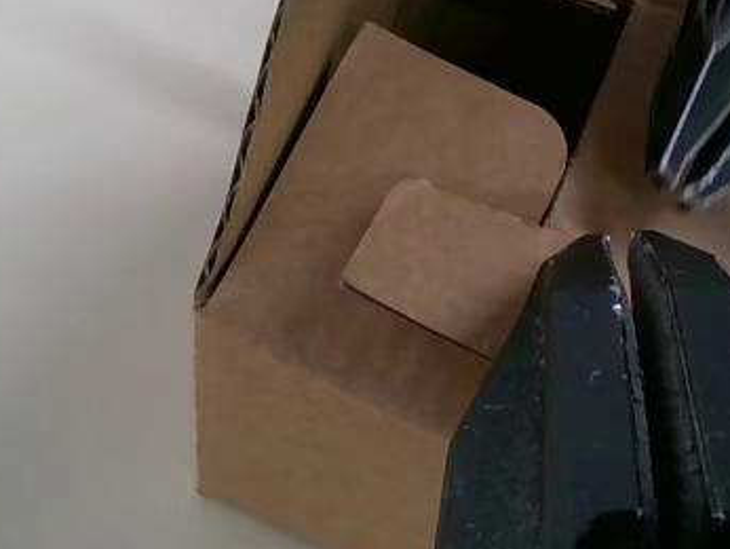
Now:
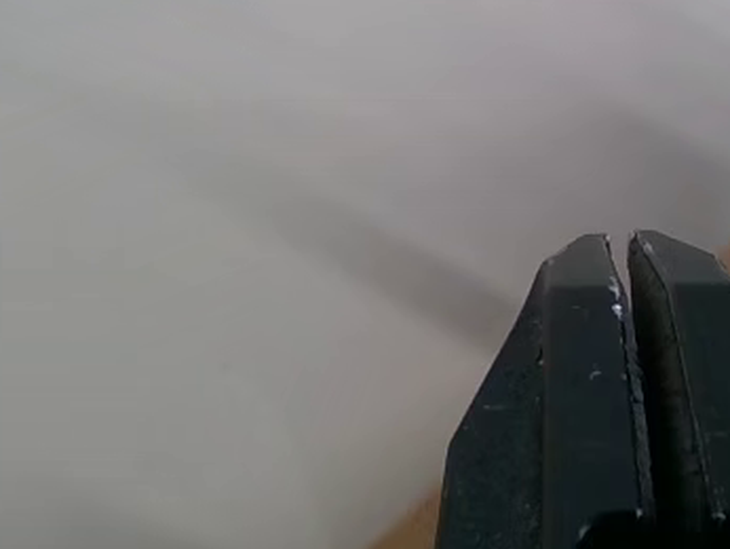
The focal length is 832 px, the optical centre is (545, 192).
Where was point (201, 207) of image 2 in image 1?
[107, 153]
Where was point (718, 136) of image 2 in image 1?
hidden
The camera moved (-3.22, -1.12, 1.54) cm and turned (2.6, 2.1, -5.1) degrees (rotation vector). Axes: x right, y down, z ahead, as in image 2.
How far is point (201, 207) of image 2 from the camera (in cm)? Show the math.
Same point in image 1: (107, 153)
Lens distortion: small
Corrected for the turn = (107, 153) rotated by (-2.6, -2.1, 5.1) degrees = (72, 149)
Disparity in x = 72 − 201 = -129 px
Pixels from centre = 72 − 545 = -473 px
Depth = (focal length × move right − pixels from centre × move ahead) / disparity = (832 × (-3.22) − (-473) × 1.54) / (-129) = (-2679.04 − (-728.42)) / (-129) = -1950.62 / (-129) = 15.1 cm
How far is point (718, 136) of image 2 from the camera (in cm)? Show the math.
Same point in image 1: hidden, so can't triangulate
Depth ≈ 24.9 cm
